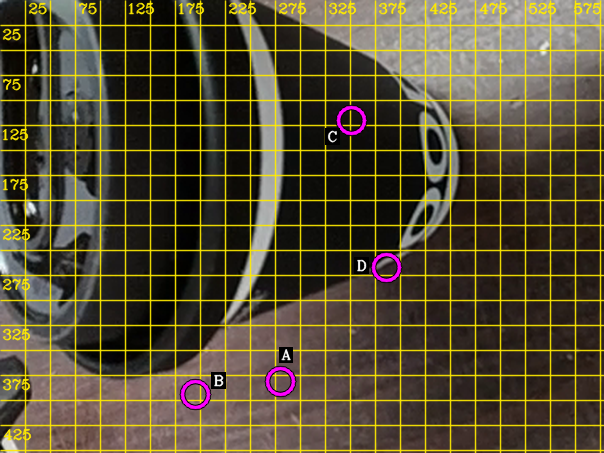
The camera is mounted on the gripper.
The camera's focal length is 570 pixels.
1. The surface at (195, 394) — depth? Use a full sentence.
In this image, the depth of the surface at (195, 394) is roughly 26.0 centimeters.
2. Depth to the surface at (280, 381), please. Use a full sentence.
Looking through the camera, the surface at (280, 381) is about 22.5 centimeters away.
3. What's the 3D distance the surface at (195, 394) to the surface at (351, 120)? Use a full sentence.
The Euclidean distance from the surface at (195, 394) to the surface at (351, 120) measures 18.8 centimeters.
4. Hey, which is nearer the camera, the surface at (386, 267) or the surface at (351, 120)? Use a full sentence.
Out of the surface at (386, 267) and the surface at (351, 120), closest to the camera is the surface at (351, 120).
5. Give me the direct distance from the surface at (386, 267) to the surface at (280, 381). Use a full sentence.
Going straight from the surface at (386, 267) to the surface at (280, 381) covers 7.0 centimeters.
